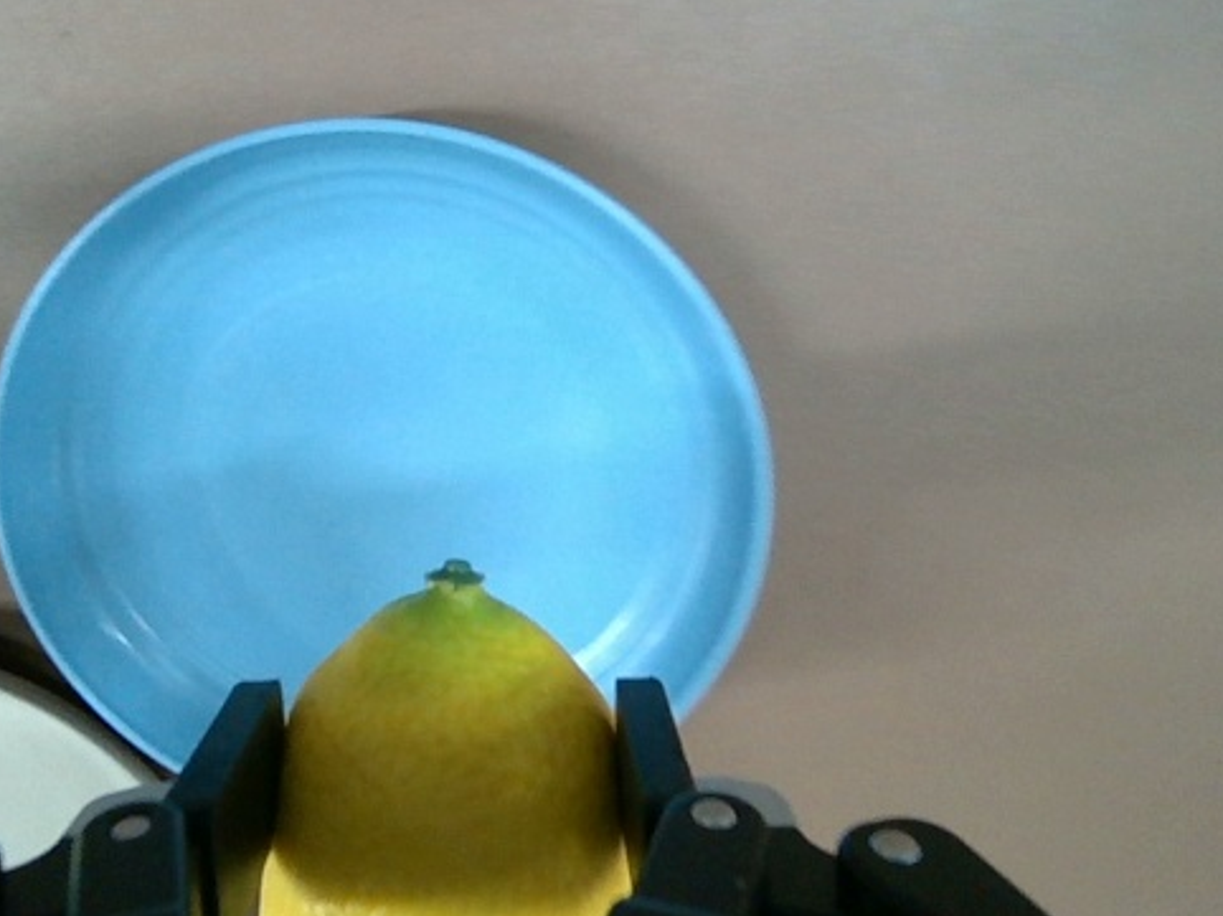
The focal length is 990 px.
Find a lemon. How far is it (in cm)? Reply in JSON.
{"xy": [447, 815], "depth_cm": 12.5}
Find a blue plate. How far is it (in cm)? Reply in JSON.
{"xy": [346, 356], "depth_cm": 25.0}
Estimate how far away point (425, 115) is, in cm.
24.1
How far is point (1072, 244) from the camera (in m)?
0.245
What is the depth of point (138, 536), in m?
0.260
